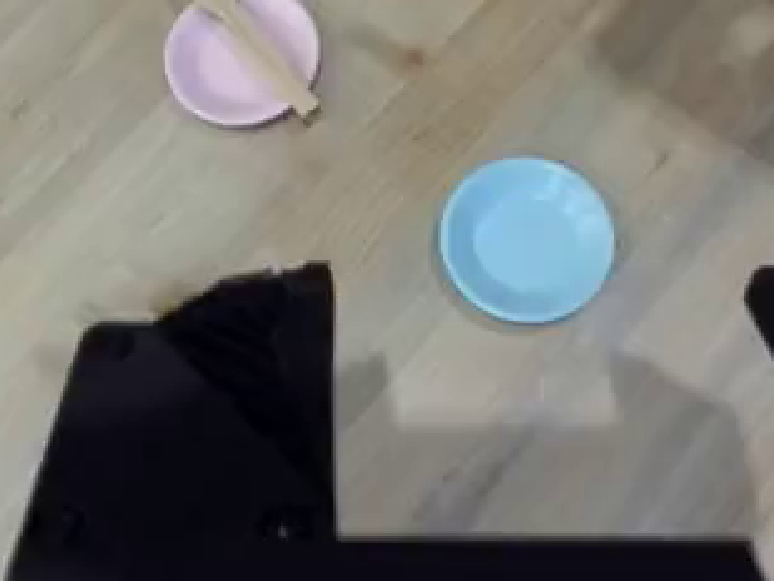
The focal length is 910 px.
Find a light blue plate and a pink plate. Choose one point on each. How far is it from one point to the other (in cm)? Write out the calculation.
Light blue plate: at (524, 231), depth ≈ 42.9 cm
Pink plate: at (219, 86), depth ≈ 46.6 cm
Offset across the image ≈ 16.6 cm
Depth offset = 46.6 - 42.9 = 3.7 cm
Total distance = √(offset across the image² + depth offset²) = √(16.6² + 3.7²) = 17.0 cm
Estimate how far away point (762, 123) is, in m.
0.439
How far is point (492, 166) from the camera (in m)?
0.432
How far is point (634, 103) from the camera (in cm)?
44.8
